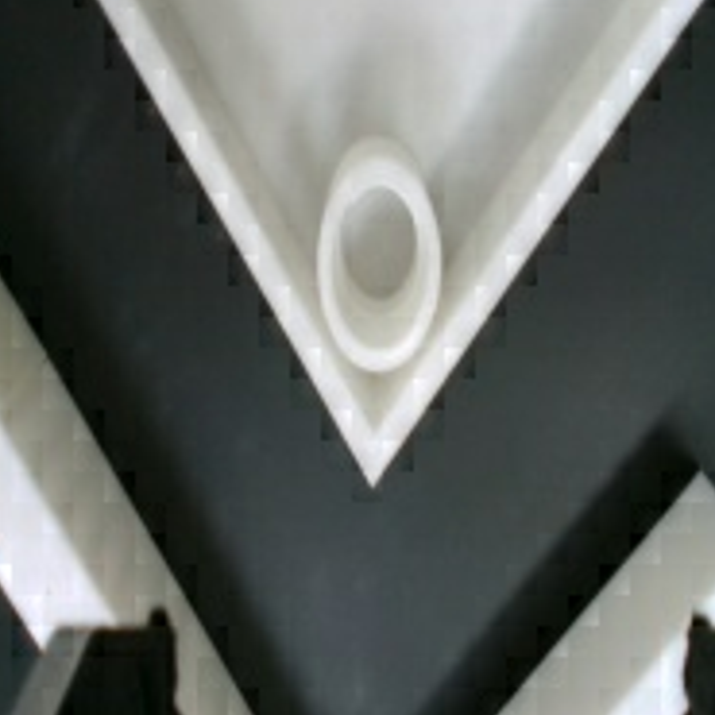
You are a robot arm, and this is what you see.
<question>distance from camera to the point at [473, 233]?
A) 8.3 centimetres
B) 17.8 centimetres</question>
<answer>B) 17.8 centimetres</answer>
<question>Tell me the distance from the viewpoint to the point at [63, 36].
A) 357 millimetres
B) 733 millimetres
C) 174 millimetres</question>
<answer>C) 174 millimetres</answer>
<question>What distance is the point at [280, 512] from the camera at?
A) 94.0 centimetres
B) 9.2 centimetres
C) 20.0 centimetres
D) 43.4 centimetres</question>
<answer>C) 20.0 centimetres</answer>
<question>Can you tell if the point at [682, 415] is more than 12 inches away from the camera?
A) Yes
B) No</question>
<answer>B) No</answer>
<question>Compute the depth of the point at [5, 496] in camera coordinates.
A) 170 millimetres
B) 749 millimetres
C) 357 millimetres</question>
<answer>A) 170 millimetres</answer>
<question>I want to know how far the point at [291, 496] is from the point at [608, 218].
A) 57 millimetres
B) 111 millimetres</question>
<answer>B) 111 millimetres</answer>
